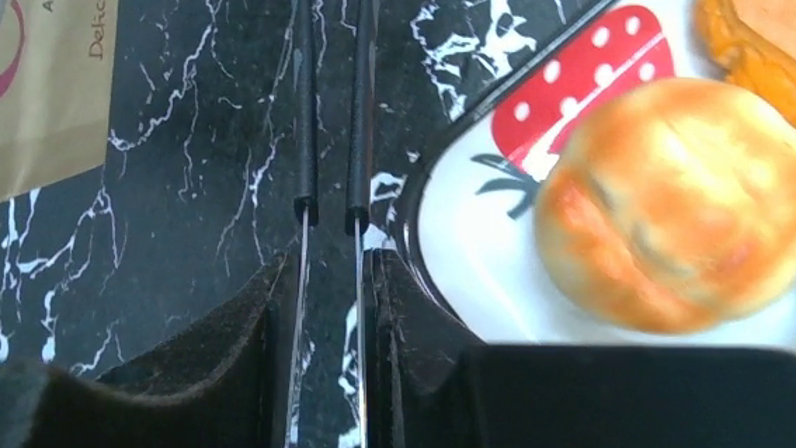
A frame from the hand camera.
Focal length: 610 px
What's the remaining forward stroke to the white red-spotted tray at pixel x=631, y=45?
=> about 9.3 centimeters
From the tips of the fingers, how far is it to the round roll at pixel x=677, y=193?
=> about 9.5 centimeters
With a tolerance of 4.2 centimeters, is the gripper pointed at the white red-spotted tray at pixel x=631, y=45? Yes or no?
=> no
